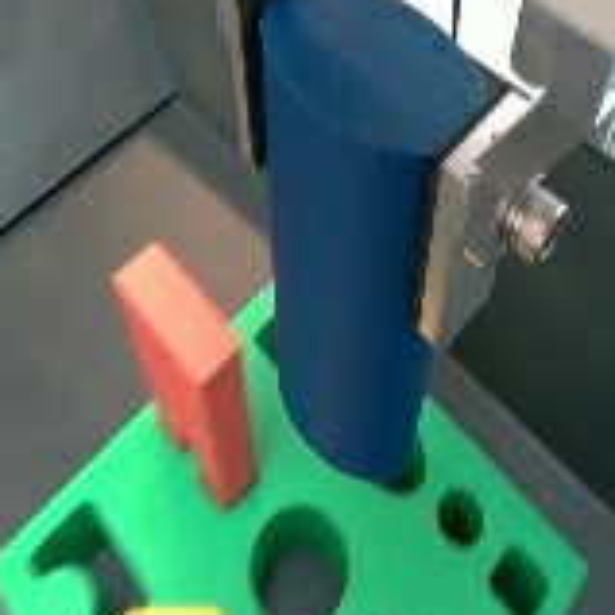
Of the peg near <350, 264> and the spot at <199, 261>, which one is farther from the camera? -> spot at <199, 261>
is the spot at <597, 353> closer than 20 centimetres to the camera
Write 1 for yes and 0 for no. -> 0
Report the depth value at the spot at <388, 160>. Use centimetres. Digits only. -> 11.8
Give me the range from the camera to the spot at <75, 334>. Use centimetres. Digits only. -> 44.9
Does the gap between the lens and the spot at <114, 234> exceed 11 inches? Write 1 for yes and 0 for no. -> 1
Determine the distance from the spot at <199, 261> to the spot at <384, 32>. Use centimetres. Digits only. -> 35.4
